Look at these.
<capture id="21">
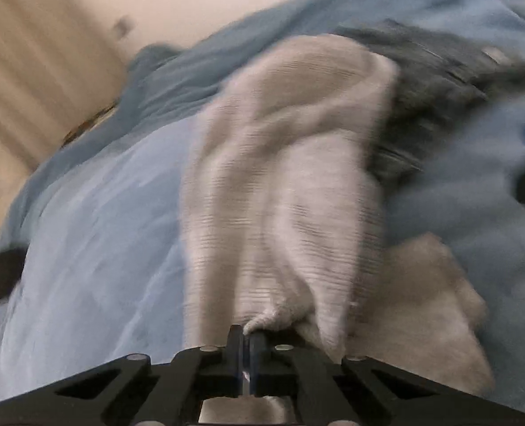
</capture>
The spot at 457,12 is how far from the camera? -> Approx. 0.35 metres.
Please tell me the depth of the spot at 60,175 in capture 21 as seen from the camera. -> Approx. 1.25 metres.
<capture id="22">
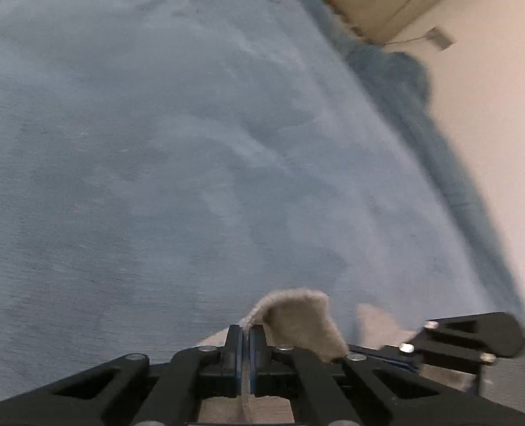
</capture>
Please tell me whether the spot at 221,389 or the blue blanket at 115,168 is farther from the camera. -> The blue blanket at 115,168.
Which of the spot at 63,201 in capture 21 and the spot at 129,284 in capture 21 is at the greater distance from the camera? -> The spot at 63,201 in capture 21.
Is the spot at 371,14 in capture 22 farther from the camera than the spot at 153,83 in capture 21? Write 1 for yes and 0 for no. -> 1
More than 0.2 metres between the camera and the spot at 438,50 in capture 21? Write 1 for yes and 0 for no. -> 1
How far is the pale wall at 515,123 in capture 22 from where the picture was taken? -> Approx. 1.01 metres.
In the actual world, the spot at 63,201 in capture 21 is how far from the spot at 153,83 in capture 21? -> Approx. 0.70 metres.
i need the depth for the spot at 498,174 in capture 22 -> Approx. 1.05 metres.
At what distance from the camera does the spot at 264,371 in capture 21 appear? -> Approx. 0.09 metres.
